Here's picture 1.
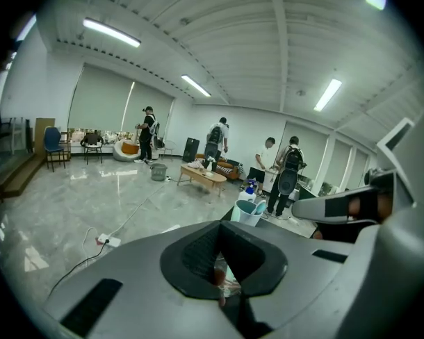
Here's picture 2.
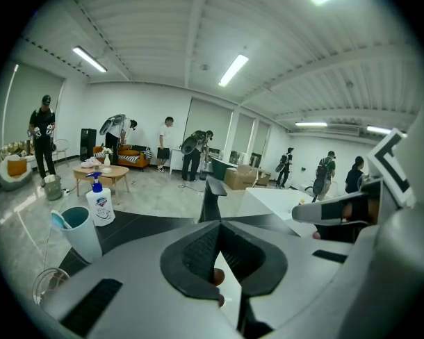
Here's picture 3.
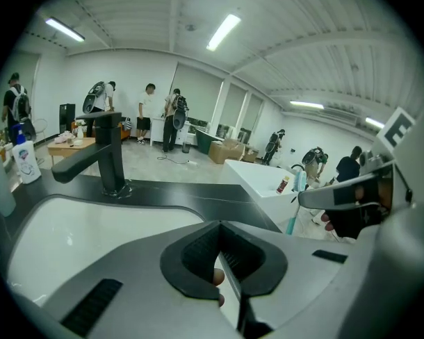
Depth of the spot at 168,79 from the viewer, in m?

approx. 2.36 meters

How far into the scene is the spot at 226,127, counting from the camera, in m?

approx. 3.71 meters

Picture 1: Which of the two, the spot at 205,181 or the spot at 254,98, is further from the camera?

the spot at 254,98

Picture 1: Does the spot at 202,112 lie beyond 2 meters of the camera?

yes

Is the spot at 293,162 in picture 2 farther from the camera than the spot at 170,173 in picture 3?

yes

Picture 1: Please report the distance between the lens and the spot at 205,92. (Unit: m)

approx. 2.72 meters

